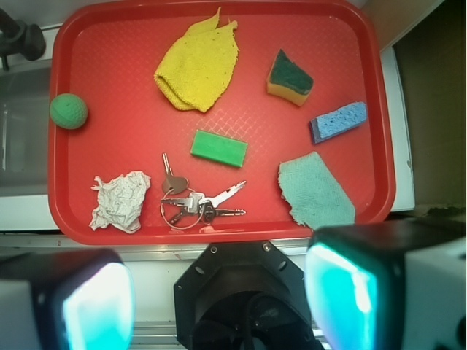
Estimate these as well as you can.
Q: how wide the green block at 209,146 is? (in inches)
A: approx. 1.1 in
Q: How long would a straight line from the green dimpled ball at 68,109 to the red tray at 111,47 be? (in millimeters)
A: approx. 99 mm
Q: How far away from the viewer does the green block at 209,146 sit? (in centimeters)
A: approx. 27.7 cm
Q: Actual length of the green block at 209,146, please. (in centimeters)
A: approx. 6.1 cm
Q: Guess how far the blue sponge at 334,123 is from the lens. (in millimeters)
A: approx. 275 mm
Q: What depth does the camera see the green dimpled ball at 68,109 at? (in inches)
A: approx. 10.2 in
